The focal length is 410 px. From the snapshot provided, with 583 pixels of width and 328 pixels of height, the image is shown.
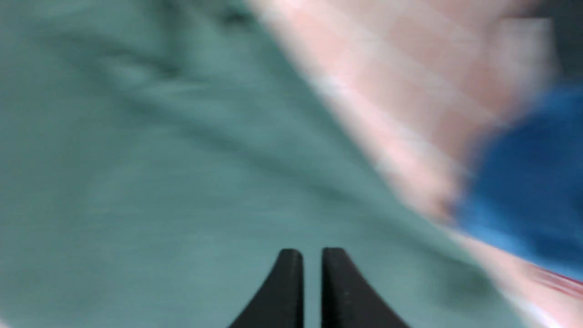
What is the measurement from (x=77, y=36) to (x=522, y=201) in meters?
0.25

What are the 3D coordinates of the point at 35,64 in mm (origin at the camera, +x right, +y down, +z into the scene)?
(-142, -58, 223)

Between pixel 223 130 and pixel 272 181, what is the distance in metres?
0.04

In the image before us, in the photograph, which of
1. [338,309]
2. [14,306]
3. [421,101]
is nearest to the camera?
[338,309]

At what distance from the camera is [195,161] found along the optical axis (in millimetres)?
218

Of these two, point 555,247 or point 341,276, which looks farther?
point 555,247

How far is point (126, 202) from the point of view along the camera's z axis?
21.0cm

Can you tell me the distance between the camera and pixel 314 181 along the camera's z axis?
22.1cm

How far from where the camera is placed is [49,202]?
0.681 ft

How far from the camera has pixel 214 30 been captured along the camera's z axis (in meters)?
0.23

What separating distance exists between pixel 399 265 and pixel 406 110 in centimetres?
8.7

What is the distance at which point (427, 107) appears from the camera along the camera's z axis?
0.23m

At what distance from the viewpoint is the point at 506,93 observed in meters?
0.24

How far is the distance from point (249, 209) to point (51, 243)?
0.10 metres

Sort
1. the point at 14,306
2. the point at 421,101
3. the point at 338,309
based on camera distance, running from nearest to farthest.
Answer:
1. the point at 338,309
2. the point at 14,306
3. the point at 421,101

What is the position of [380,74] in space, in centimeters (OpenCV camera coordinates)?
(4.6, -5.6, 24.0)

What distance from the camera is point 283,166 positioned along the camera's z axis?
222mm

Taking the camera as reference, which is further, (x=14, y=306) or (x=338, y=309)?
(x=14, y=306)

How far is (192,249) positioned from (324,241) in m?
0.07

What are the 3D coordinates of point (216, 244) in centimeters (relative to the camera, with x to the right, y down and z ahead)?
(-4.2, 3.7, 20.8)

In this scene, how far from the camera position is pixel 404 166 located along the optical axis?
8.83 inches

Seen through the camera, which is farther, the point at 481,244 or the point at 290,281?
the point at 481,244

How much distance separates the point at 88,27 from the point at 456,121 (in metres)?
0.21
